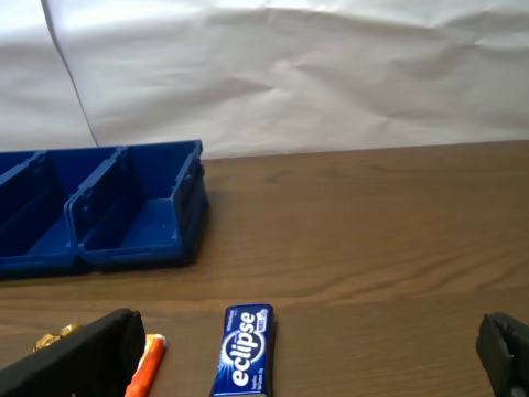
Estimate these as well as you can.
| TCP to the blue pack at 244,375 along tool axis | 87 millimetres |
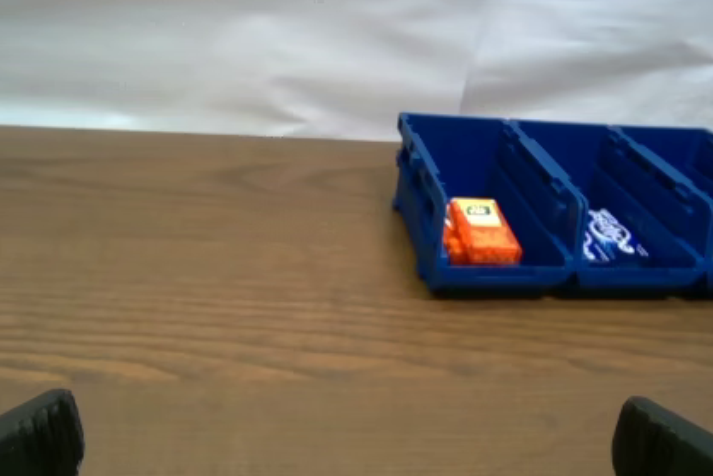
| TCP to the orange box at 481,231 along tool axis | 283 millimetres |
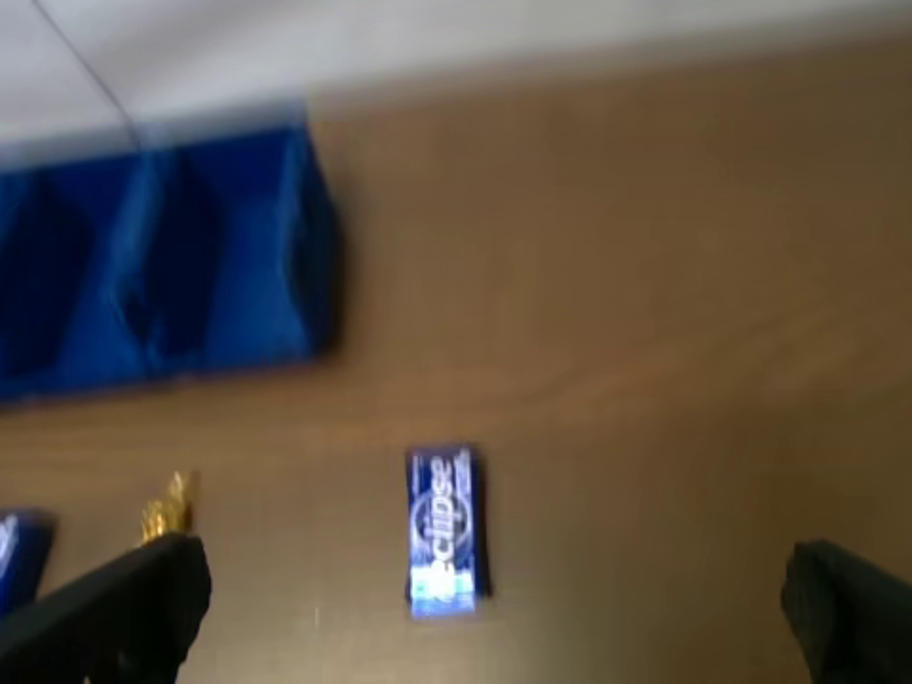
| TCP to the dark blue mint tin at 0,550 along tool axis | 152 millimetres |
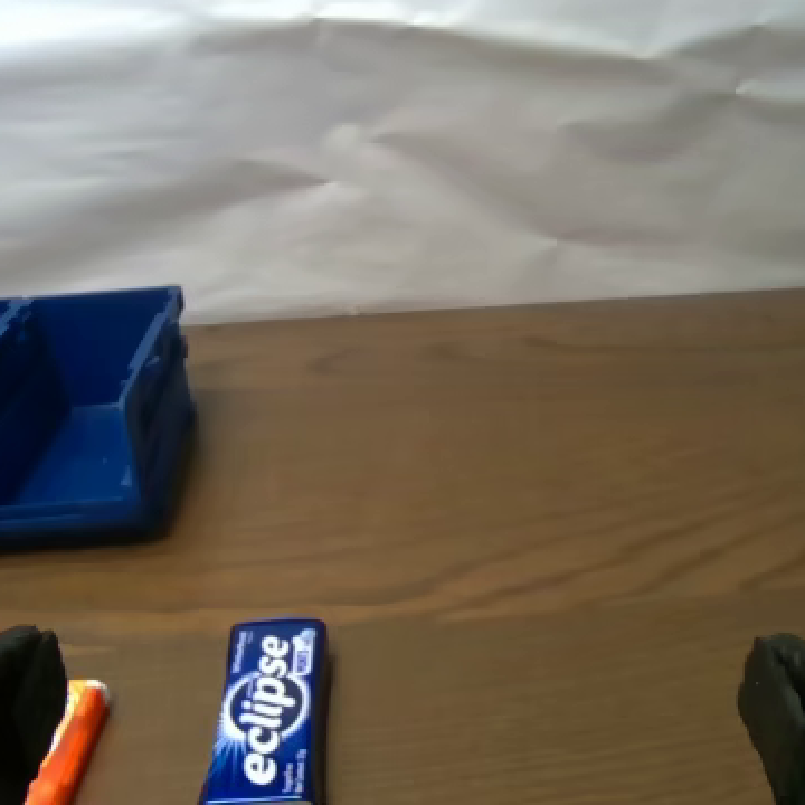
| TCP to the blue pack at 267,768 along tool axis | 84 millimetres |
